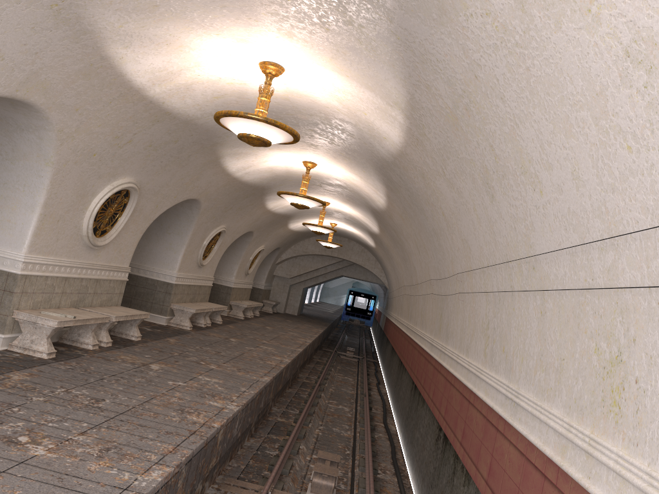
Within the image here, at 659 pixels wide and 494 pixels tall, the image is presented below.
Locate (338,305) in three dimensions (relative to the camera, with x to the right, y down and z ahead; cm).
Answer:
(101, 639, 6191)

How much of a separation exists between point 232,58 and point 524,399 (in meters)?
4.77

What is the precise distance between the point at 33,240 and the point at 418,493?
630cm

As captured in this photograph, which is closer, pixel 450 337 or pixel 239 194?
pixel 450 337

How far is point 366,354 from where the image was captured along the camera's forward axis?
87.8 ft

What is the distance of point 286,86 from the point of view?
7.18 metres

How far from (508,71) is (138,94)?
198 inches

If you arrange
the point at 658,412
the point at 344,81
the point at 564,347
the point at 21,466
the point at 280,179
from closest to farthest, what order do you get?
the point at 658,412 → the point at 564,347 → the point at 21,466 → the point at 344,81 → the point at 280,179

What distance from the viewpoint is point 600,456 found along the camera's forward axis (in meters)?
2.70

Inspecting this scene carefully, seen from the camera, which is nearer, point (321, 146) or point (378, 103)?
point (378, 103)

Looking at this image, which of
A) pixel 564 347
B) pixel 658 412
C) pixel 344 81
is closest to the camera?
pixel 658 412

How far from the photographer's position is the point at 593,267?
297 centimetres

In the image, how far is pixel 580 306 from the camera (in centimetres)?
318

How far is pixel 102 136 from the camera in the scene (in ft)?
24.2

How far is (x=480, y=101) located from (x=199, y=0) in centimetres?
286

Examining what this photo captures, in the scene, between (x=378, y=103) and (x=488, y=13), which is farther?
(x=378, y=103)

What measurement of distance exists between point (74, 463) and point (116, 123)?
15.0 ft

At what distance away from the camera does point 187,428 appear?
5656 mm

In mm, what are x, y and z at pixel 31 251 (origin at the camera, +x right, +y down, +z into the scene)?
(-3858, 54, 7398)

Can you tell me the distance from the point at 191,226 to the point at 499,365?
9416 millimetres

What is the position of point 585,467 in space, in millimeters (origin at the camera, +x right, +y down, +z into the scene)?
(1285, 1107, 2866)

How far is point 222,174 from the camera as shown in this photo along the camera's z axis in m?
11.5

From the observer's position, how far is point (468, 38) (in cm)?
351
